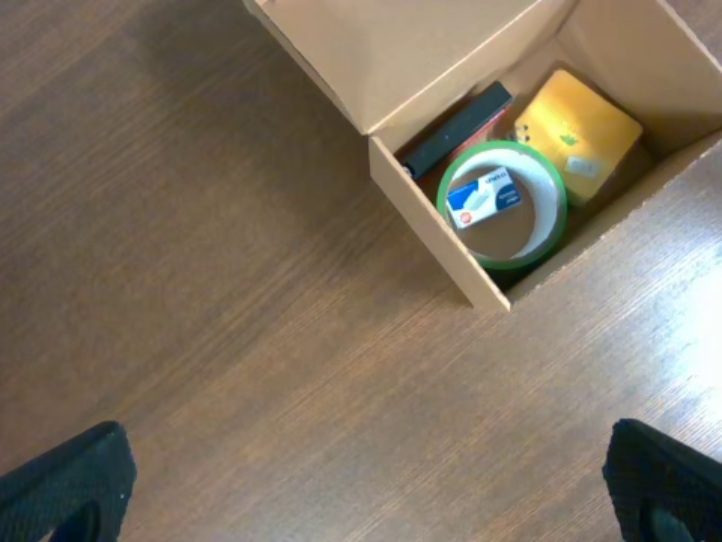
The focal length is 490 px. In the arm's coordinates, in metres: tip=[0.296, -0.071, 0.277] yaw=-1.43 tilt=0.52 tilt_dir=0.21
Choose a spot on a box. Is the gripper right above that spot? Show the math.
Box: at (396, 54)
Where the gripper would land: (388, 338)
Error right in the image ≈ 0.004 m
Error up in the image ≈ 0.179 m
Image right, in the arm's axes = (cos(yaw), sin(yaw)) = (cos(-1.43), sin(-1.43)) = (0.140, -0.990)
Image up, in the arm's axes = (-sin(yaw), cos(yaw)) = (0.990, 0.140)
Move = error right * image right + error up * image up = 0.004 * (0.140, -0.990) + 0.179 * (0.990, 0.140) = (0.178, 0.021) m
Goal = tip + move = (0.296, -0.071) + (0.178, 0.021) = (0.474, -0.050) m
Length of the move = sqrt(0.178^2 + 0.021^2) = 0.179 m
Lined up (within 0.02 m)? 0.179 >= 0.02, so no
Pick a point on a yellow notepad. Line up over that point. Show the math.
Yellow notepad: at (573, 127)
Where the gripper would land: (388, 338)
Error right in the image ≈ 0.139 m
Error up in the image ≈ 0.163 m
Image right, in the arm's axes = (cos(yaw), sin(yaw)) = (cos(-1.43), sin(-1.43)) = (0.140, -0.990)
Image up, in the arm's axes = (-sin(yaw), cos(yaw)) = (0.990, 0.140)
Move = error right * image right + error up * image up = 0.139 * (0.140, -0.990) + 0.163 * (0.990, 0.140) = (0.181, -0.115) m
Goal = tip + move = (0.296, -0.071) + (0.181, -0.115) = (0.477, -0.186) m
Length of the move = sqrt(0.181^2 + (-0.115)^2) = 0.214 m
Lined up before moving (within 0.02 m)? 0.214 >= 0.02, so no
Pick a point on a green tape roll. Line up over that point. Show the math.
Green tape roll: at (533, 172)
Where the gripper would land: (388, 338)
Error right in the image ≈ 0.103 m
Error up in the image ≈ 0.123 m
Image right, in the arm's axes = (cos(yaw), sin(yaw)) = (cos(-1.43), sin(-1.43)) = (0.140, -0.990)
Image up, in the arm's axes = (-sin(yaw), cos(yaw)) = (0.990, 0.140)
Move = error right * image right + error up * image up = 0.103 * (0.140, -0.990) + 0.123 * (0.990, 0.140) = (0.136, -0.085) m
Goal = tip + move = (0.296, -0.071) + (0.136, -0.085) = (0.432, -0.156) m
Length of the move = sqrt(0.136^2 + (-0.085)^2) = 0.160 m
Lined up before moving (within 0.02 m)? 0.160 >= 0.02, so no
